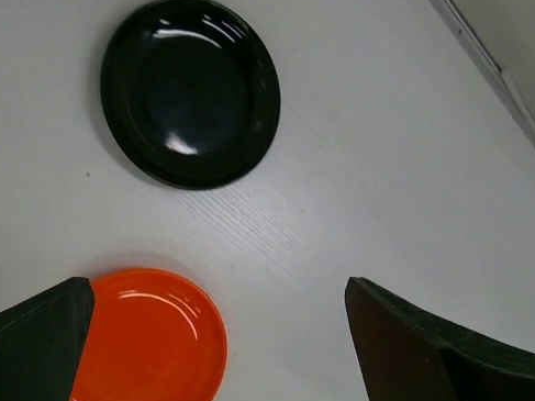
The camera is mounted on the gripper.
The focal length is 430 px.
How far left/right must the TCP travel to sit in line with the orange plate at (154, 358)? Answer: Approximately 2.4 in left.
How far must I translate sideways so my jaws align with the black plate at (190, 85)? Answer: It's 1.1 in left.
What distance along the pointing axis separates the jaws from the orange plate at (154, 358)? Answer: 2.7 in in the pointing direction.
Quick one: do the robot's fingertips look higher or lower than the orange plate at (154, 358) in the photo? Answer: The robot's fingertips are higher in the photo.
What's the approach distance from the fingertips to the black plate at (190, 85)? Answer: I'd say 9.2 in.
